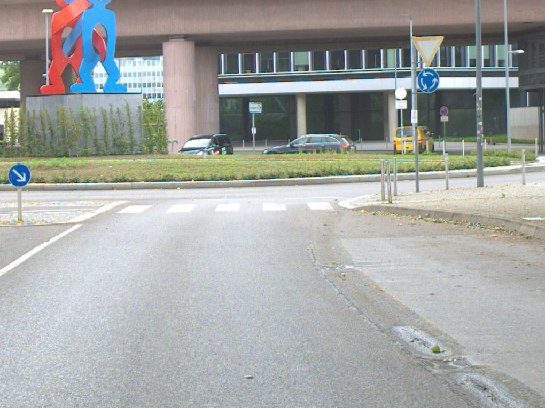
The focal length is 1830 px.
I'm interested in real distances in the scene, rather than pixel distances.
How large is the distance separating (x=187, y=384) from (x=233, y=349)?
6.76 feet

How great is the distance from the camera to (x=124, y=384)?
455 inches

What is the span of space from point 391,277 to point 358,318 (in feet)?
14.0

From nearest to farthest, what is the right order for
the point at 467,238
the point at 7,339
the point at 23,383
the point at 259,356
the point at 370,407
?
the point at 370,407 → the point at 23,383 → the point at 259,356 → the point at 7,339 → the point at 467,238

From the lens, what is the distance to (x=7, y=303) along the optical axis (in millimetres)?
17151

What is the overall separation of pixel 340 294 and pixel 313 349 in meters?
4.92

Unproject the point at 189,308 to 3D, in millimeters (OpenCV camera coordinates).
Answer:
(-756, 949, 16826)

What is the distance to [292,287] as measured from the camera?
19.3 m

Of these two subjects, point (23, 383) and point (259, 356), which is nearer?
point (23, 383)

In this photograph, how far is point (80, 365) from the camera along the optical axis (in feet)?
41.2

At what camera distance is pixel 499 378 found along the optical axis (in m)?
12.2

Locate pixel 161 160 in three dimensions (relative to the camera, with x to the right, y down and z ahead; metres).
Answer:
(-3.60, -1.42, 59.46)

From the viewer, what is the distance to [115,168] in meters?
56.8

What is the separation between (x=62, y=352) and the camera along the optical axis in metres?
13.3

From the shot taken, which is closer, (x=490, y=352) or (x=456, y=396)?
(x=456, y=396)

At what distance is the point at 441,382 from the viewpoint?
38.9 ft

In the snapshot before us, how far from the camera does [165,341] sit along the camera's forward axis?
14172 millimetres

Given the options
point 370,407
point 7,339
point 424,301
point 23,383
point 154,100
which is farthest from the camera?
point 154,100

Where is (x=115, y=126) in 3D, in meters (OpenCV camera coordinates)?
(-5.85, -2.89, 67.89)

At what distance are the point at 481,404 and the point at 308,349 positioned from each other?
9.27 feet

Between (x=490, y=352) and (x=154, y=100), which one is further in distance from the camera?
(x=154, y=100)

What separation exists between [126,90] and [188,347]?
182ft

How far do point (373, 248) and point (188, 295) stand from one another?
7.53 meters
